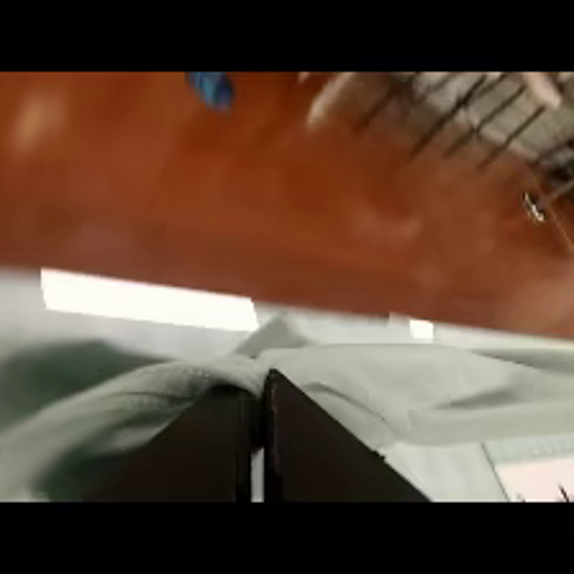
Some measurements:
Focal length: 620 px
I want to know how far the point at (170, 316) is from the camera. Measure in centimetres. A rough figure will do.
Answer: It's about 78cm away.
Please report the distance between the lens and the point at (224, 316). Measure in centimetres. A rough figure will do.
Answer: 84cm or so.
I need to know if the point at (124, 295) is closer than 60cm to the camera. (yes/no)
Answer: no
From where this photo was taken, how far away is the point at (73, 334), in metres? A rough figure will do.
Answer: Estimated at 0.68m.
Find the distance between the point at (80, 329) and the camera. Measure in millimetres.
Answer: That's 689mm.
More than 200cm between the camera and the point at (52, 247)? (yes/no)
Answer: no
